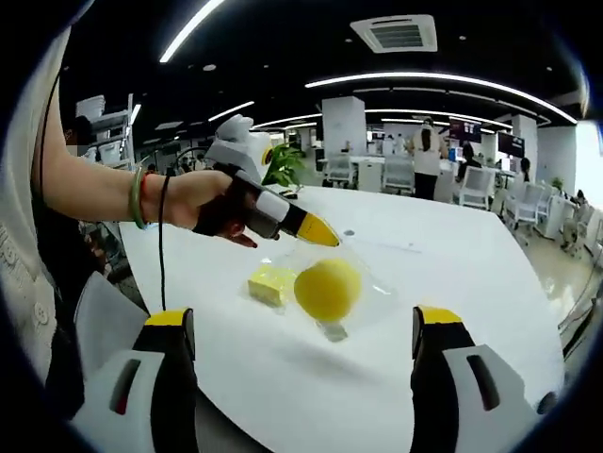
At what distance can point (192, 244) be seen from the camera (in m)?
0.655

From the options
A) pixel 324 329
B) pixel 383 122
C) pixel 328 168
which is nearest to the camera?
pixel 324 329

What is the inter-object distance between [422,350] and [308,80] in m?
4.967

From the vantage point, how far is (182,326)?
0.076 metres

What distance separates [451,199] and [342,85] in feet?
12.766

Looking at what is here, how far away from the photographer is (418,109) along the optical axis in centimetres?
447.8

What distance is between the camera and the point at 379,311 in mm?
334

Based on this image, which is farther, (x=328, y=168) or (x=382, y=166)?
(x=328, y=168)

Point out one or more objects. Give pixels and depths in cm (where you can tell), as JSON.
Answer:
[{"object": "potted plant", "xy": [283, 165], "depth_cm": 86.5}, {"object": "round yellow silicone sample", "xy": [327, 288], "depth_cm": 20.6}, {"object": "small yellow block", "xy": [268, 283], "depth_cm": 38.1}, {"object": "white table", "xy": [471, 283]}]

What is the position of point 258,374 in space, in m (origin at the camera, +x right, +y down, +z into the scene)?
(-0.067, 0.227, 0.231)

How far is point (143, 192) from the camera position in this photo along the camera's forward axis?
0.170m

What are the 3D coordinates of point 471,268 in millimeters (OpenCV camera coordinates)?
(459, 123, 386)

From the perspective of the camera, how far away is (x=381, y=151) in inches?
196.01

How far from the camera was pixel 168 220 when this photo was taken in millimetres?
195

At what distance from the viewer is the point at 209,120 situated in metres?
4.935

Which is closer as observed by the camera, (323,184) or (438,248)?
(438,248)

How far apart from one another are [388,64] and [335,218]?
4000 mm

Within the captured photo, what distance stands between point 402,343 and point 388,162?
3163 millimetres
